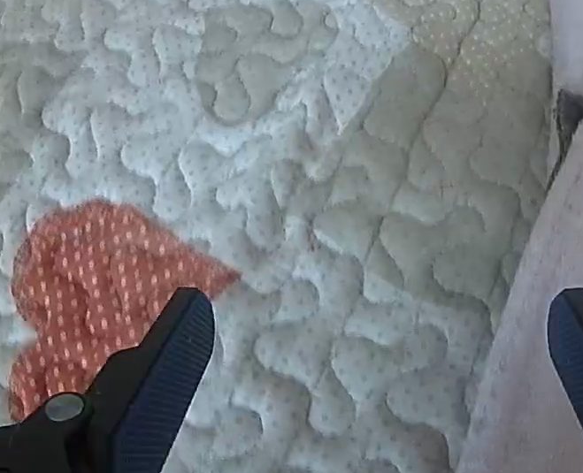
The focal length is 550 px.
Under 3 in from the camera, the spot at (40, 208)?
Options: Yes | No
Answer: No
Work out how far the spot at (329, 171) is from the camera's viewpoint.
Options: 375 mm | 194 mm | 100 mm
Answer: 194 mm
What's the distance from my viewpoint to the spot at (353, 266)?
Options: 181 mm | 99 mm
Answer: 181 mm
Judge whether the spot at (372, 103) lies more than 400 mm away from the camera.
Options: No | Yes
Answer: No
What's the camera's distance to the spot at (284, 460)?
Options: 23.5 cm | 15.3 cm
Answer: 15.3 cm
